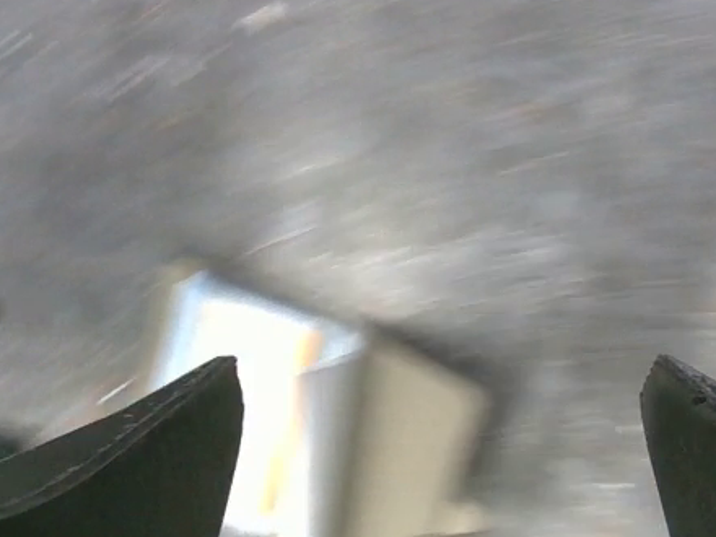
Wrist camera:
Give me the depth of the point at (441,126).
0.275 m
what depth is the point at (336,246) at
0.294 m
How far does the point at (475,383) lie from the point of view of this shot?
0.277 m
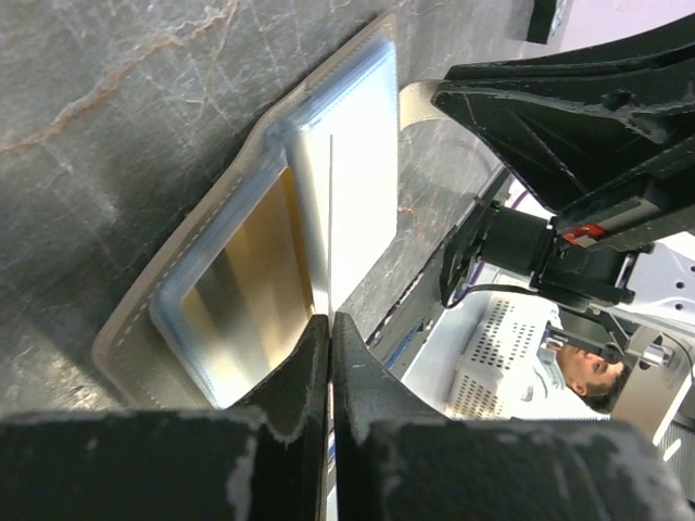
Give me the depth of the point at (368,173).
0.185 m
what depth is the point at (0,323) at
0.091 m
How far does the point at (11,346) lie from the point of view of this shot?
0.094 m
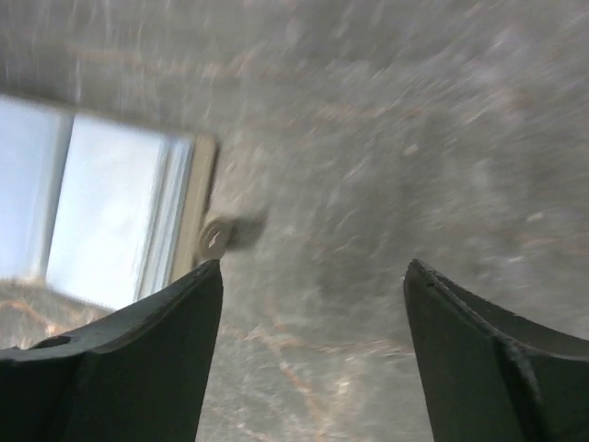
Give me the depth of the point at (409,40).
0.200 m
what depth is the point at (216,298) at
0.142 m
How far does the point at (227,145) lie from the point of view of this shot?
0.219 m
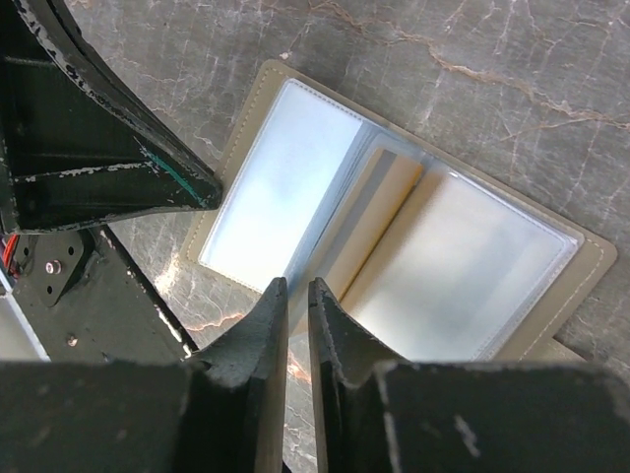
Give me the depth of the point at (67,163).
0.152 m
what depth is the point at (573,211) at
0.162 m
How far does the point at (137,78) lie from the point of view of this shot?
0.266 m
